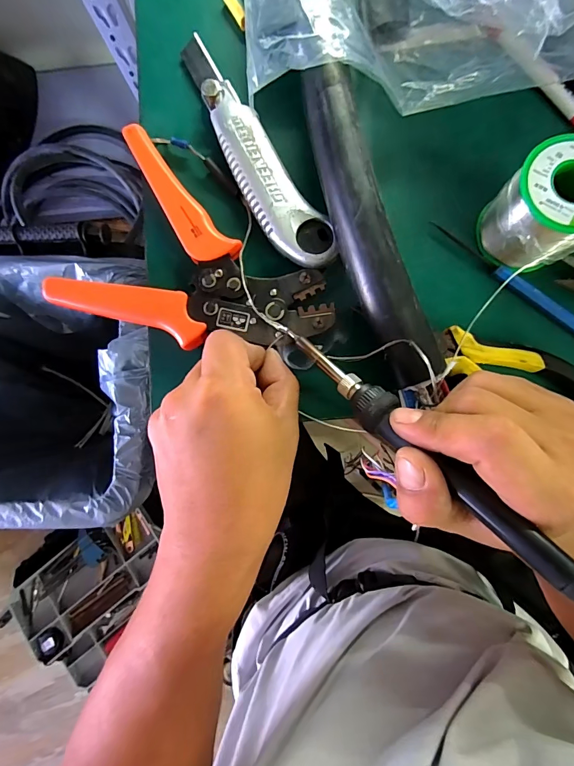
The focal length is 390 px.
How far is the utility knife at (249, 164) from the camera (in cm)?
26.0
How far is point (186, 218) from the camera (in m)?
0.24
